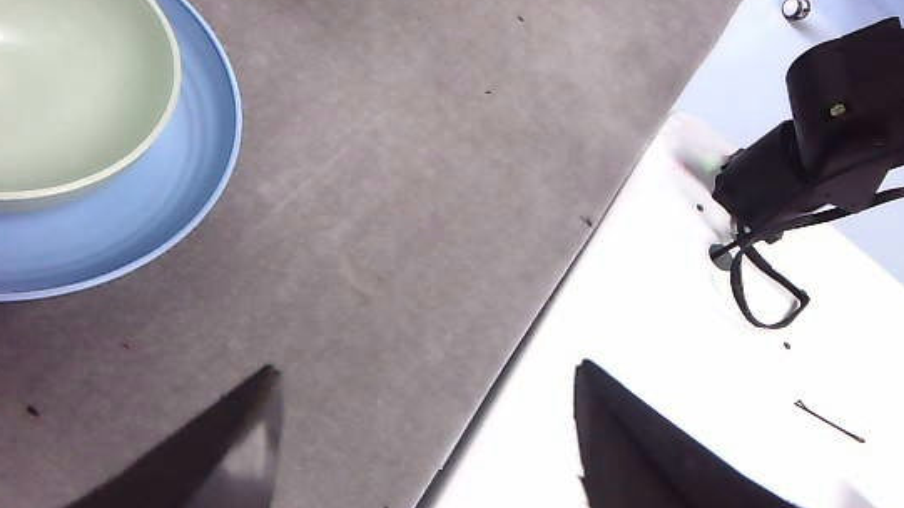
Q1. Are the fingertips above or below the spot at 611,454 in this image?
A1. Above.

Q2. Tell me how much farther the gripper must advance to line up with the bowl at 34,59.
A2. About 236 mm.

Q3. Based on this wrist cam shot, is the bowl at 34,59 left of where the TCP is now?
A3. Yes.

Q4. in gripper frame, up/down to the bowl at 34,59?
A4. Up by 12 mm.

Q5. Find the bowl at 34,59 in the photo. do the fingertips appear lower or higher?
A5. Lower.

